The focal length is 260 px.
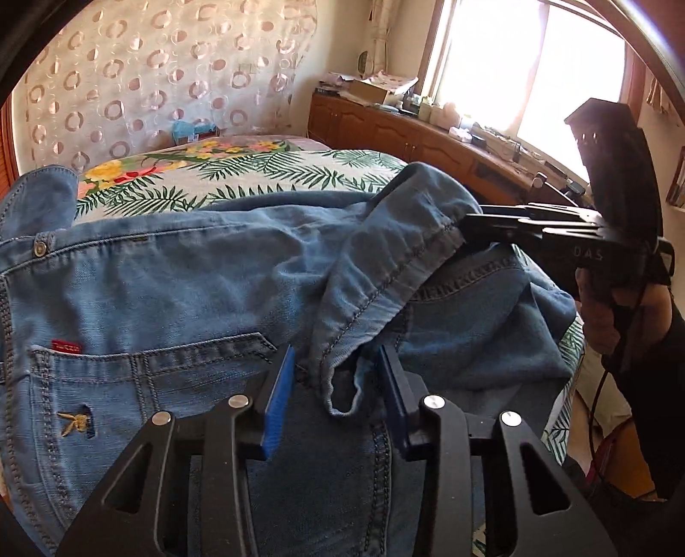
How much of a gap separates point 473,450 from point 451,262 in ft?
0.36

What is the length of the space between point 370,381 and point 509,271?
0.11 meters

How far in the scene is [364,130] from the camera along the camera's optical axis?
5.029 ft

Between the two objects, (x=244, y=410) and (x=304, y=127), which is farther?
(x=304, y=127)

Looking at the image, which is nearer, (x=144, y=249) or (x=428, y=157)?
(x=144, y=249)

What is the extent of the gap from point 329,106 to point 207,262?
80.66 inches

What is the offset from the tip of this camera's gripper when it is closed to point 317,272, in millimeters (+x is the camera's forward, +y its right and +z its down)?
(26, -11, -44)

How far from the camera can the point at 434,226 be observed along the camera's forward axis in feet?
0.46

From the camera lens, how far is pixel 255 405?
0.07m

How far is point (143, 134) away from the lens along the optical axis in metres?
1.22

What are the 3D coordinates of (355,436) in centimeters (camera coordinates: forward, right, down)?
(10.0, 0.8, 6.3)

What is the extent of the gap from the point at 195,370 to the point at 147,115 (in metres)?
2.00

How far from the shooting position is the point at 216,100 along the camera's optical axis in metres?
1.39

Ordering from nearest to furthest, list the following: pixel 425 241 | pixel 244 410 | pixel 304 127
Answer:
pixel 244 410, pixel 425 241, pixel 304 127

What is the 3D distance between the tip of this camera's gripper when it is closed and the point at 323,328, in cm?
2.1

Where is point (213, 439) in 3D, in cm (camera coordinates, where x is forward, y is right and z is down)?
(5.7, -3.3, 4.0)

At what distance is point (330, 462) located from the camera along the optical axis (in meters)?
0.09

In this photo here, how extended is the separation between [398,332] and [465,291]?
0.05 metres

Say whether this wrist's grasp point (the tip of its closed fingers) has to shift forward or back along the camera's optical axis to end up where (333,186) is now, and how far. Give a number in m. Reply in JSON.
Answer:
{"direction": "forward", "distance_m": 0.177}

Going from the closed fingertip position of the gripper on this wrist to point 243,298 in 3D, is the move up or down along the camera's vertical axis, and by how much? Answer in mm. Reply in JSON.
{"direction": "up", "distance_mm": 29}

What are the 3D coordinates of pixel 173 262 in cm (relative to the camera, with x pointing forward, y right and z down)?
(13.5, -9.6, -1.5)

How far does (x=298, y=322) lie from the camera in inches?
5.19

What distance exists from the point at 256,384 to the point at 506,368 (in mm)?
134

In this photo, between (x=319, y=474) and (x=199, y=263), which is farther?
(x=199, y=263)

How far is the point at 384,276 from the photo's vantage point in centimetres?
13.2

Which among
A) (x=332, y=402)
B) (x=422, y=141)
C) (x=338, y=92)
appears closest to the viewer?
(x=332, y=402)

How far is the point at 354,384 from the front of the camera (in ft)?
0.38
